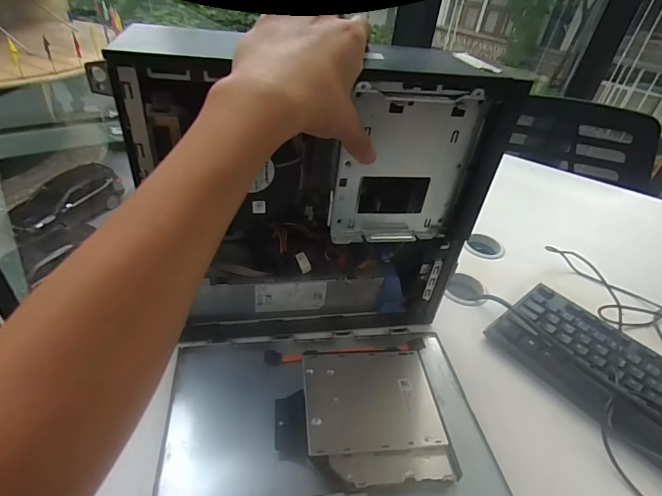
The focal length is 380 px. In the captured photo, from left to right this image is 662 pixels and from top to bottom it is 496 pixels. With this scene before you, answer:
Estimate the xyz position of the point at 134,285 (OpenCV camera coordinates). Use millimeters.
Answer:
(-83, 16, 161)

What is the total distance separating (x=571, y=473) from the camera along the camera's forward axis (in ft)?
1.156

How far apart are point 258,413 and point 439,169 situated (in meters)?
0.294

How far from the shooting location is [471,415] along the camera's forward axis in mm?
388

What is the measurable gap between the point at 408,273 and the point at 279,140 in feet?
0.924

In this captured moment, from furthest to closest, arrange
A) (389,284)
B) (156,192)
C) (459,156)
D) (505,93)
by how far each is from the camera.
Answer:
(389,284), (459,156), (505,93), (156,192)

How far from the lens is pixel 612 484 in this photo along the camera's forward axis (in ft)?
1.149

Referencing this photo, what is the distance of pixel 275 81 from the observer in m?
0.207

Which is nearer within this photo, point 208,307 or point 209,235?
point 209,235

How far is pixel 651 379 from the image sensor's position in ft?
1.375

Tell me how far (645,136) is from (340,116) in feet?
3.465

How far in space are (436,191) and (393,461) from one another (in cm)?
25.3

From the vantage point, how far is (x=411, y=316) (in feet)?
1.531

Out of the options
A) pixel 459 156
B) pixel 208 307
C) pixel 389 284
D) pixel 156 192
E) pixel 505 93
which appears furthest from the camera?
pixel 389 284

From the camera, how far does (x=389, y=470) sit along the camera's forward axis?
33.2 centimetres

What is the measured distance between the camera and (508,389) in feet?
1.348

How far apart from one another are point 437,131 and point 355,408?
0.270 m

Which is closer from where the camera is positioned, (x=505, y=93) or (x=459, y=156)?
(x=505, y=93)

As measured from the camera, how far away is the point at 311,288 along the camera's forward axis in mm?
431

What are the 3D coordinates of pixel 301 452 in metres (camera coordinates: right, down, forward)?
(-0.025, 0.179, 0.336)

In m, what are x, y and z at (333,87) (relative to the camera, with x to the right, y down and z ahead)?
(0.002, -0.100, 0.240)

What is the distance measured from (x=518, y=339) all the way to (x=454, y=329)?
72 millimetres

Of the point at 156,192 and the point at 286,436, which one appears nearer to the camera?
the point at 156,192
